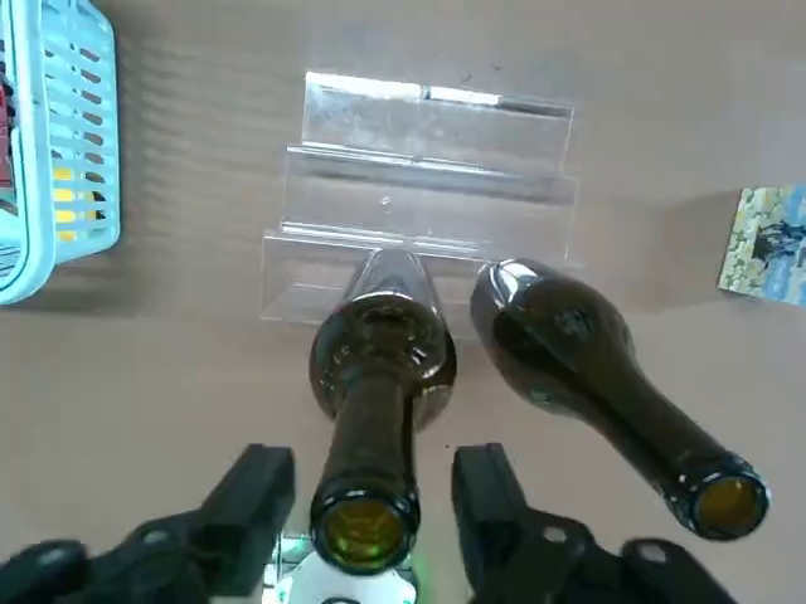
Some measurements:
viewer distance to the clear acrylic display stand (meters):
0.558
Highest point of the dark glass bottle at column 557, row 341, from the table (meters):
0.442
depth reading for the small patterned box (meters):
0.527
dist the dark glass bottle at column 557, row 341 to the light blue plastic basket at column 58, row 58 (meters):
0.480
